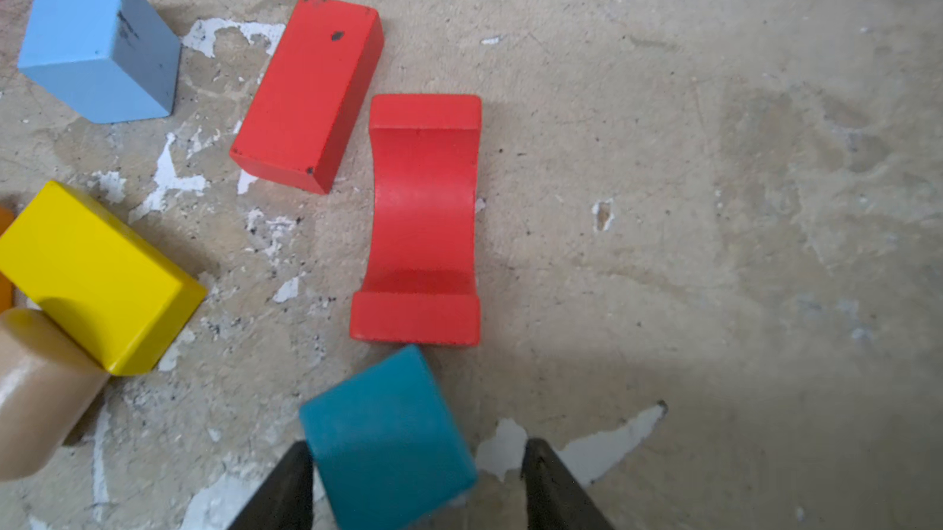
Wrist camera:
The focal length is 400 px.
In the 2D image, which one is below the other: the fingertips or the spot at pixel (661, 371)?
the fingertips

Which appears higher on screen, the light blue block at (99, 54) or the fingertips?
the light blue block at (99, 54)

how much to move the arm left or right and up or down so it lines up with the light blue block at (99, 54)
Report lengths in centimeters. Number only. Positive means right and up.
(-9.3, +7.9)

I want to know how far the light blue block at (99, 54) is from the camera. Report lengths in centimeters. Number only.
11.9

